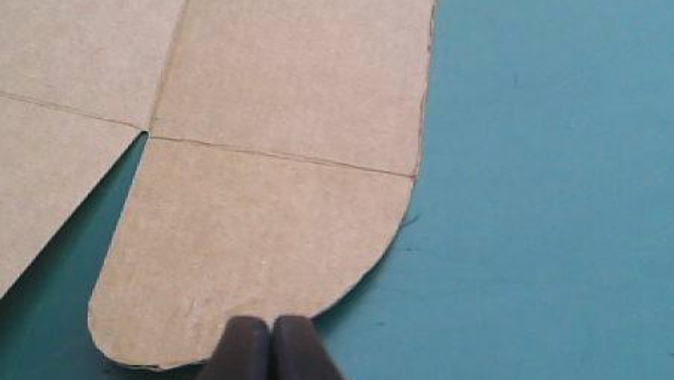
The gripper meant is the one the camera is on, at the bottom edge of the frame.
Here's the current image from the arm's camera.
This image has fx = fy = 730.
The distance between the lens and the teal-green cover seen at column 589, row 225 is 24.6 cm.
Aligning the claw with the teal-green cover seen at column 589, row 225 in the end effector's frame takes 10.8 cm to the right and 2.9 cm down.
